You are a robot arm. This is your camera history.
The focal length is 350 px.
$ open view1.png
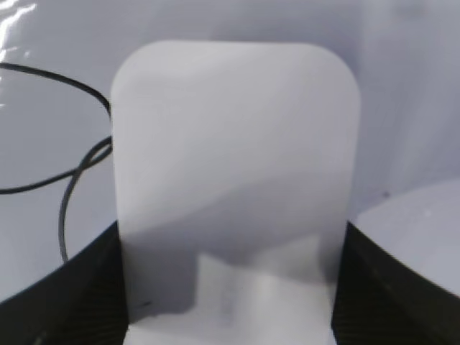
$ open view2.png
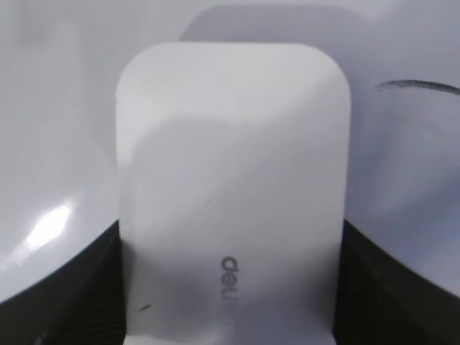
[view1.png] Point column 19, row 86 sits 13.9 centimeters from the camera.
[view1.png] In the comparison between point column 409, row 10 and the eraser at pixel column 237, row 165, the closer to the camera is the eraser at pixel column 237, row 165.
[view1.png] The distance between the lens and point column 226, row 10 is 12.8 centimeters.
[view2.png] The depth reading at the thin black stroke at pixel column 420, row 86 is 12.8 centimeters.
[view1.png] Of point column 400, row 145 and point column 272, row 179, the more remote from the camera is point column 400, row 145.
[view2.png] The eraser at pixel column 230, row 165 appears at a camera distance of 8.7 centimeters.
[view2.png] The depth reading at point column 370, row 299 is 7.7 centimeters.
